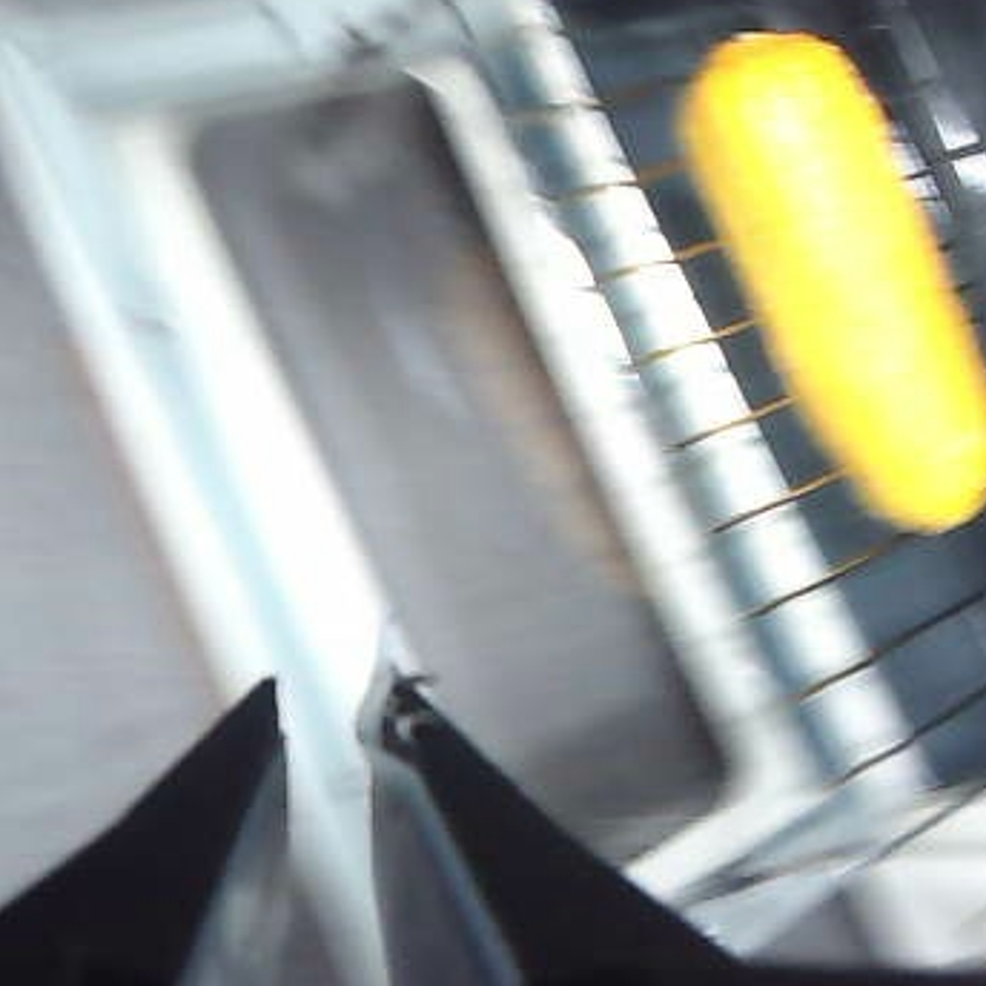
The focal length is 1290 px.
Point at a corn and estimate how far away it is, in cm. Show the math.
Position in the image: (844, 308)
Opposite edges: (739, 36), (957, 526)
Size in the image = sqrt((957 - 739)^2 + (526 - 36)^2) = 536 px
Real size: about 13.7 cm
Distance = focal length * real size / size in the image = 1290 * 13.7 / 536 = 33.0 cm
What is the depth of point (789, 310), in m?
0.340
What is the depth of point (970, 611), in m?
0.360
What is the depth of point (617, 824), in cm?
38.3
